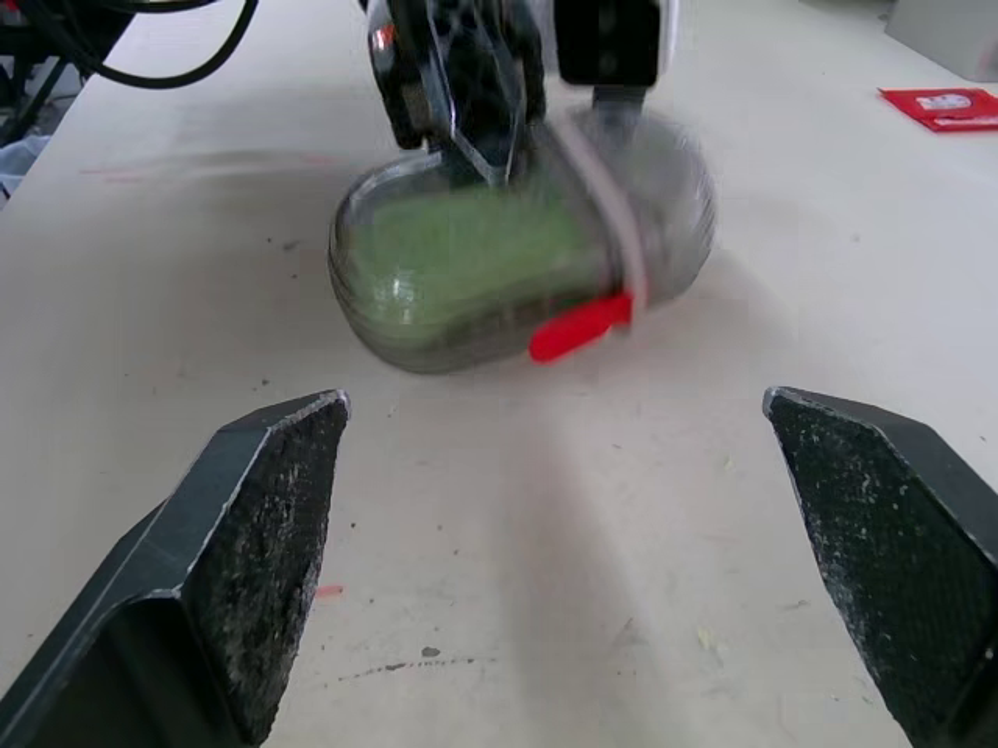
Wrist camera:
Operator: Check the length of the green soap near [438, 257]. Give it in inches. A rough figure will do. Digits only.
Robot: 3
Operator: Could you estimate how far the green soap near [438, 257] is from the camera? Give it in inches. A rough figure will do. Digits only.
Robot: 7
